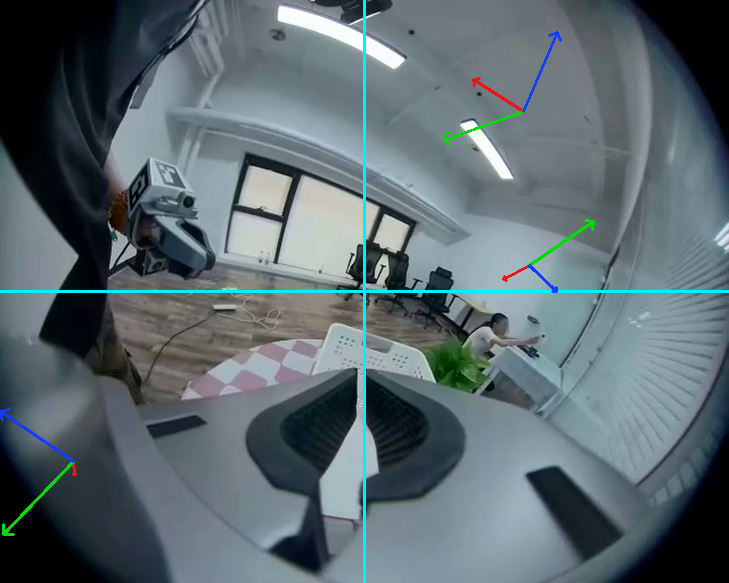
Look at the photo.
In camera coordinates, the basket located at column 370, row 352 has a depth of 1.4 feet.
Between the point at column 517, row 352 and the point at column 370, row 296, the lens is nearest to the point at column 517, row 352.
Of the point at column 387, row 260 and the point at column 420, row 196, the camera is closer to the point at column 420, row 196.
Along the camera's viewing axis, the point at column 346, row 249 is 11.3 feet out.
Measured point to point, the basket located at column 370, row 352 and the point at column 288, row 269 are 9.8 feet apart.
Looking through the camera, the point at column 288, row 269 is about 9.9 feet away.
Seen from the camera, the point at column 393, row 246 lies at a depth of 12.6 feet.
